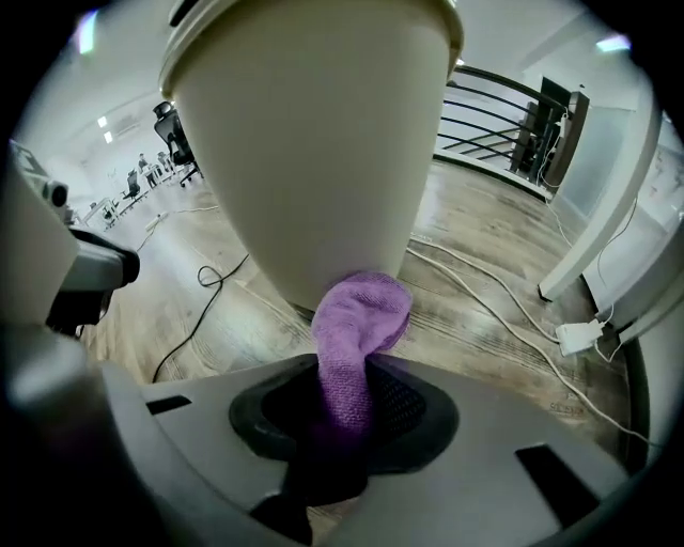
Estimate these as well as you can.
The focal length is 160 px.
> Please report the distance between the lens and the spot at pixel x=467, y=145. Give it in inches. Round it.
The camera is 75in from the spot at pixel x=467, y=145.
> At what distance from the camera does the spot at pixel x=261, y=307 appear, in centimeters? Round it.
Its depth is about 34cm.
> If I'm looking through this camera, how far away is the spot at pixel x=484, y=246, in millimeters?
Close to 451mm.
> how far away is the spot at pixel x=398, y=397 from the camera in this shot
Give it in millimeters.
Approximately 66mm.
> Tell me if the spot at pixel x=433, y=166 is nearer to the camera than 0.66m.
no
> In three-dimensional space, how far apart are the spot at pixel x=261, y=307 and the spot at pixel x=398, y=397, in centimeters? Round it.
Close to 35cm.
